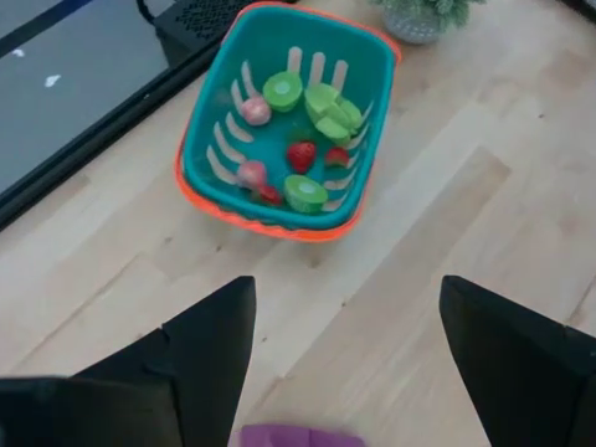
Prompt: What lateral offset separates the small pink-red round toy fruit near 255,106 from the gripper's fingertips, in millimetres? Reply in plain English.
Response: The TCP must translate sideways to align with the small pink-red round toy fruit near 255,106, by 76 millimetres to the left.

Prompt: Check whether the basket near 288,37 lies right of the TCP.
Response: Nope.

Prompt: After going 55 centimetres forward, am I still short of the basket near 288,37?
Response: Nope.

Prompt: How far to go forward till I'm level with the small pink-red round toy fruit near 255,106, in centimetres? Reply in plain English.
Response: Moving straight along its axis, the tool tip reaches the level of the small pink-red round toy fruit near 255,106 after 35.6 centimetres.

